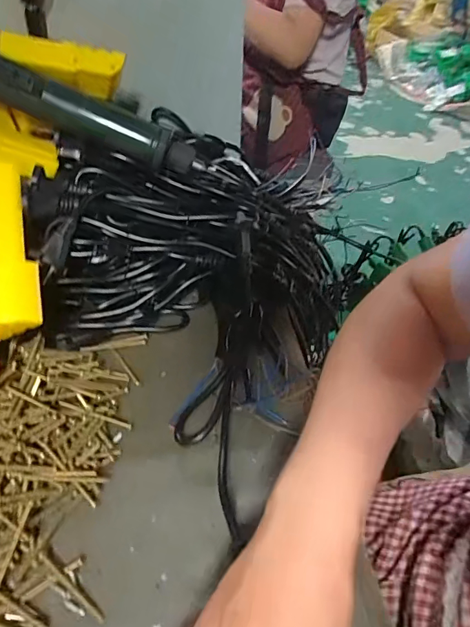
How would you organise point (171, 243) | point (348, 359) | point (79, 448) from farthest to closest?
point (171, 243) → point (79, 448) → point (348, 359)

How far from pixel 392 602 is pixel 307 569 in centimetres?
22.3

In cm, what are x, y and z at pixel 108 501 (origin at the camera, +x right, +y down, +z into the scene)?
(-8.9, 13.2, 31.6)

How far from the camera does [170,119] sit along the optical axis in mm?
585

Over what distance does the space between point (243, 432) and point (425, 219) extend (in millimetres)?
1827

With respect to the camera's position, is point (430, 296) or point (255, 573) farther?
point (430, 296)

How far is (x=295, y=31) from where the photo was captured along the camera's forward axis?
0.897 metres

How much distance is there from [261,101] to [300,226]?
0.656 meters

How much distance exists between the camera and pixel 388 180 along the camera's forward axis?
204.9cm

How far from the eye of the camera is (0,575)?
0.280 m

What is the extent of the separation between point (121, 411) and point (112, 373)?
1.47 inches

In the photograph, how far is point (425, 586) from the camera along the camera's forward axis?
35.2cm

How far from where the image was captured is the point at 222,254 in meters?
0.412

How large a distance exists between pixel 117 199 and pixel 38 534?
27.3cm

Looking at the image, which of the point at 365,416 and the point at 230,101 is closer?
the point at 365,416

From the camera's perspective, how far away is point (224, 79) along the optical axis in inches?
25.26

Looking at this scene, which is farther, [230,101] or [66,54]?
[230,101]

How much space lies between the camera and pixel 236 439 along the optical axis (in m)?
0.354

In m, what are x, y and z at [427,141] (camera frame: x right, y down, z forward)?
(1.031, -0.920, 2.390)

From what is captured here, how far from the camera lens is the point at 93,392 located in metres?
0.370

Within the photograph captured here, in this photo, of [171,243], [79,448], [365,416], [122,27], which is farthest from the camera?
[122,27]

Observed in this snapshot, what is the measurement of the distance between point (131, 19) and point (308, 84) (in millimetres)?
582

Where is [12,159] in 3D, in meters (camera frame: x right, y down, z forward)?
(-0.198, -0.137, 0.407)
